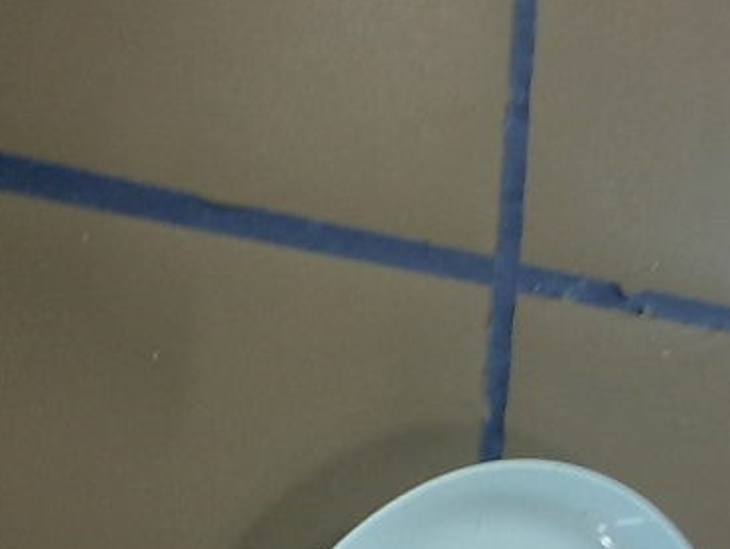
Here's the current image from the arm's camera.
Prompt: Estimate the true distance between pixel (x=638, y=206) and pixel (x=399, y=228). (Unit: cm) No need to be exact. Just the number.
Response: 10

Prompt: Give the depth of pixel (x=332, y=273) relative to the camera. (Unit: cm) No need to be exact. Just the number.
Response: 28

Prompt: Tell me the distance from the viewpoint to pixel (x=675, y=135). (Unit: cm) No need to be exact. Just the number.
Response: 34

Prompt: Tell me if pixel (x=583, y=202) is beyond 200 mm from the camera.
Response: Yes

